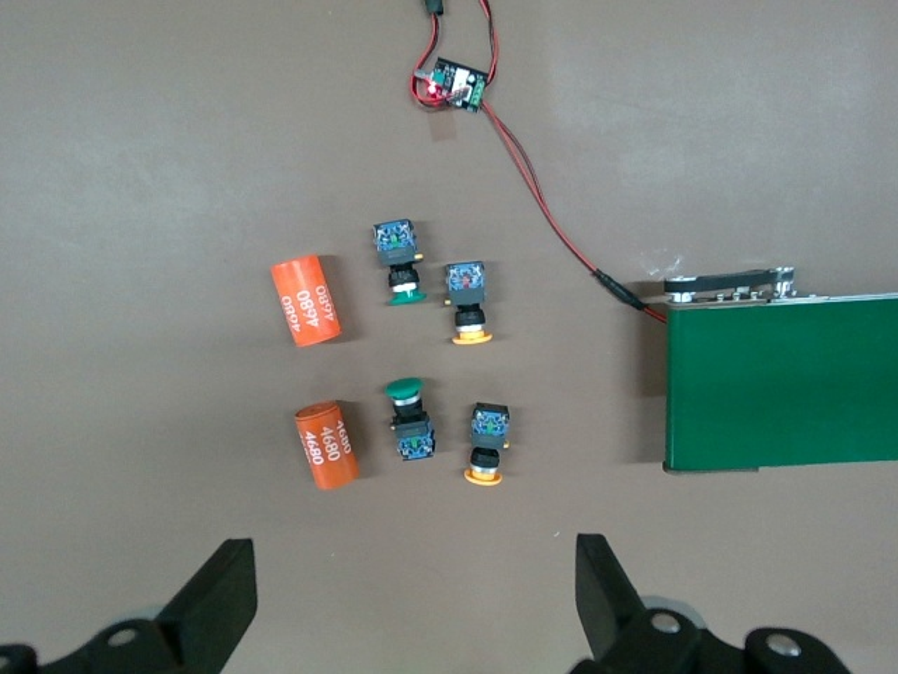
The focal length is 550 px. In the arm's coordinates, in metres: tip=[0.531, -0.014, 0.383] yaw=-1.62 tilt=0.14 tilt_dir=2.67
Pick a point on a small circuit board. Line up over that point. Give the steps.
Small circuit board: pixel (453, 80)
Where the gripper would land: (464, 326)
Gap right in the image ≈ -0.008 m
Gap up in the image ≈ 0.221 m
Image right, in the arm's axes = (cos(yaw), sin(yaw)) = (cos(-1.62), sin(-1.62)) = (-0.049, -0.999)
Image up, in the arm's axes = (-sin(yaw), cos(yaw)) = (0.999, -0.049)
Move = gap right × image right + gap up × image up = -0.008 × (-0.049, -0.999) + 0.221 × (0.999, -0.049) = (0.221, -0.003) m
Target = tip + move = (0.531, -0.014) + (0.221, -0.003) = (0.752, -0.017) m
Length of the move = √(0.221² + (-0.003)²) = 0.221 m
Lined up before the move (within 0.02 m)? 0.221 ≥ 0.02, so no
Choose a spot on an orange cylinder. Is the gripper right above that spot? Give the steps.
Orange cylinder: pixel (300, 284)
Where the gripper would land: (464, 326)
Gap right in the image ≈ -0.151 m
Gap up in the image ≈ 0.043 m
Image right, in the arm's axes = (cos(yaw), sin(yaw)) = (cos(-1.62), sin(-1.62)) = (-0.049, -0.999)
Image up, in the arm's axes = (-sin(yaw), cos(yaw)) = (0.999, -0.049)
Move = gap right × image right + gap up × image up = -0.151 × (-0.049, -0.999) + 0.043 × (0.999, -0.049) = (0.050, 0.149) m
Target = tip + move = (0.531, -0.014) + (0.050, 0.149) = (0.581, 0.135) m
Length of the move = √(0.050² + 0.149²) = 0.157 m
Lined up (within 0.02 m)? 0.157 ≥ 0.02, so no
